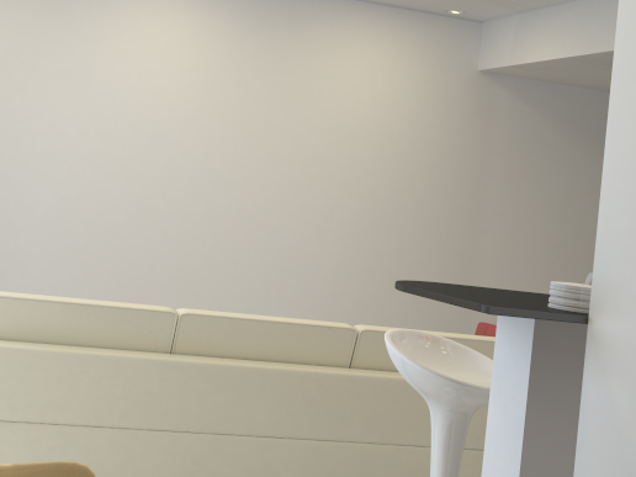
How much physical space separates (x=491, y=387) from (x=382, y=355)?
1411 millimetres

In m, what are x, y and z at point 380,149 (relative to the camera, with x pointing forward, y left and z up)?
(9.33, -0.53, 0.75)

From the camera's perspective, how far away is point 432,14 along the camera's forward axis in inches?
371

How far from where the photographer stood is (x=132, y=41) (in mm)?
8454

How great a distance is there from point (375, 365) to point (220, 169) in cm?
432

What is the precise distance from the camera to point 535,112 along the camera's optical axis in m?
9.87

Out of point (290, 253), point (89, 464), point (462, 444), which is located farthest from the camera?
point (290, 253)

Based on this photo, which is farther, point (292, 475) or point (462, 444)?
point (292, 475)

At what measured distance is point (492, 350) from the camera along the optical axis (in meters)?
4.92

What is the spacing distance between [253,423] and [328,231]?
188 inches

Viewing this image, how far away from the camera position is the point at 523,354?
3.22 metres

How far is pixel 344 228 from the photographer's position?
9255 mm

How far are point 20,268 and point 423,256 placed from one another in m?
3.42

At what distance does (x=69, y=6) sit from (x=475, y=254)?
408cm

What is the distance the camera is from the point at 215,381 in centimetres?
440

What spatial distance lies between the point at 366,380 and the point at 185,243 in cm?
432

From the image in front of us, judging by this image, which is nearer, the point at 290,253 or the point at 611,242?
the point at 611,242

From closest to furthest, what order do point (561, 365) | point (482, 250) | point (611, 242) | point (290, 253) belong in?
point (611, 242) → point (561, 365) → point (290, 253) → point (482, 250)

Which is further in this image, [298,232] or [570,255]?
[570,255]

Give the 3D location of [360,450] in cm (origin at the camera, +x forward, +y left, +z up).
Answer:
(472, -17, -87)

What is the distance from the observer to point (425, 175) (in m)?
9.50

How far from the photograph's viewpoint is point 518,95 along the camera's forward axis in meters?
9.79

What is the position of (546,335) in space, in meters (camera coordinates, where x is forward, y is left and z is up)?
(3.20, -0.64, -0.27)
